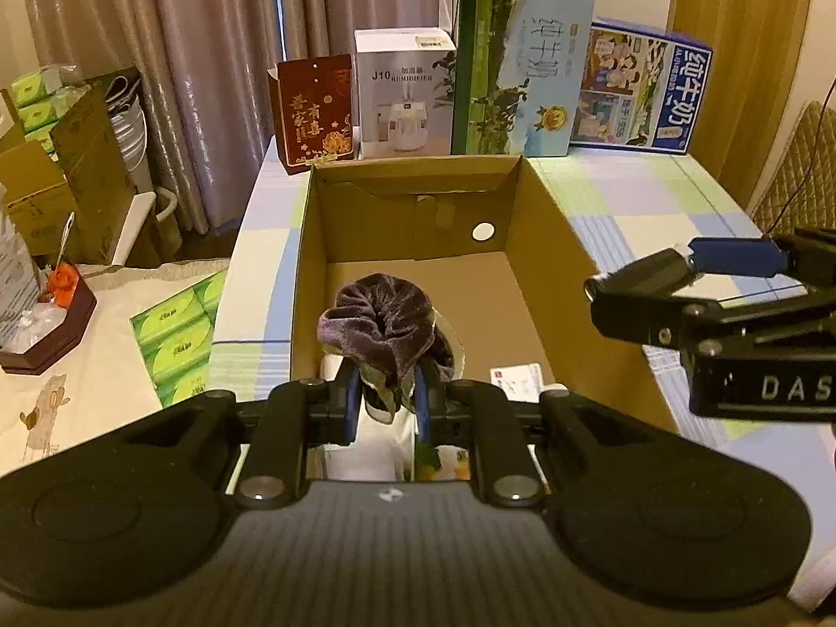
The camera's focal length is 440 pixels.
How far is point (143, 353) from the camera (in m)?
0.605
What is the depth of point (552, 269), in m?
0.367
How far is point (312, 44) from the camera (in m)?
1.338
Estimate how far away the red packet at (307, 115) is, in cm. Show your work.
True span ≈ 10.9 cm
Endpoints: (274, 119), (351, 110)
Span in the image = √((351 − 274)² + (119 − 110)²) = 78 px
Distance = focal length × true span / span in the image = 440 × 10.9 / 78 = 61.5 cm
